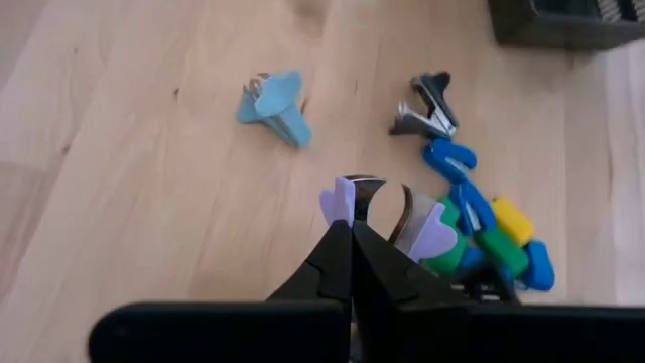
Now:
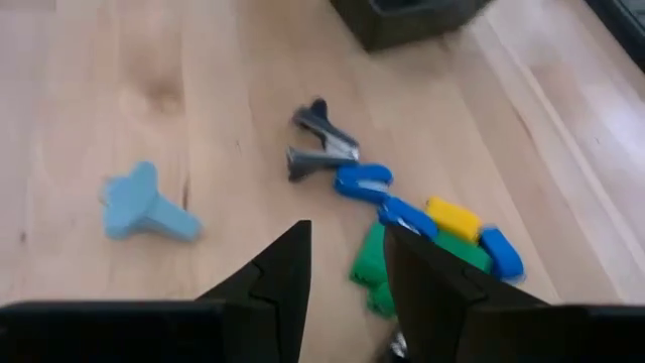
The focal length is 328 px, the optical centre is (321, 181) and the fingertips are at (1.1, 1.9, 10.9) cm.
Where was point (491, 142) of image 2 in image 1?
[571, 170]
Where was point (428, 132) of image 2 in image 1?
[519, 138]
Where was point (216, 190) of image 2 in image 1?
[327, 115]
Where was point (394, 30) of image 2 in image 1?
[535, 33]
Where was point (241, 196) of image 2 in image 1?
[345, 128]
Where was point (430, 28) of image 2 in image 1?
[567, 42]
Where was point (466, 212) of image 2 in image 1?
[524, 219]
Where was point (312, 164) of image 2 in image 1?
[415, 126]
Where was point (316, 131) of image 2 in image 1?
[429, 100]
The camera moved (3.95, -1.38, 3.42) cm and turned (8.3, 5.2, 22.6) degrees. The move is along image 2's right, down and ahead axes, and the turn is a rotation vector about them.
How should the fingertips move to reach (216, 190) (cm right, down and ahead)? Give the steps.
Match in image 1: (327, 115)
Lens distortion: small
Without the rotation = (327, 115) rotated by (-8.3, -5.2, -22.6) degrees = (282, 170)
Disparity in x = 282 − 216 = 66 px
Pixels from centre = 282 − 321 = -39 px
Depth = (focal length × move right − pixels from centre × move ahead) / disparity = (328 × 3.95 − (-39) × 3.42) / 66 = (1295.6 − (-133.38)) / 66 = 1428.98 / 66 = 21.7 cm
Right of the camera = (x − centre x) × depth / focal length = (216 − 321) × 21.7 / 328 = -6.9 cm
Down from the camera = (y − centre y) × depth / focal length = (190 − 181) × 21.7 / 328 = 0.6 cm
From the fingertips = (right, down, depth) − fingertips = (-6.9, 0.6, 21.7) − (1.1, 1.9, 10.9) = (-8.0, -1.3, 10.8) cm
Between the fingers? no
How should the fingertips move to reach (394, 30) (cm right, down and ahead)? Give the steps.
Match in image 1: (535, 33)
Lens distortion: small
Without the rotation = (535, 33) rotated by (-8.3, -5.2, -22.6) degrees = (428, 34)
Disparity in x = 428 − 394 = 34 px
Pixels from centre = 428 − 321 = 107 px
Depth = (focal length × move right − pixels from centre × move ahead) / disparity = (328 × 3.95 − 107 × 3.42) / 34 = (1295.6 − 365.94) / 34 = 929.66 / 34 = 27.3 cm
Right of the camera = (x − centre x) × depth / focal length = (394 − 321) × 27.3 / 328 = 6.1 cm
Down from the camera = (y − centre y) × depth / focal length = (30 − 181) × 27.3 / 328 = -12.6 cm
From the fingertips = (right, down, depth) − fingertips = (6.1, -12.6, 27.3) − (1.1, 1.9, 10.9) = (5.0, -14.5, 16.4) cm
Between the fingers? no
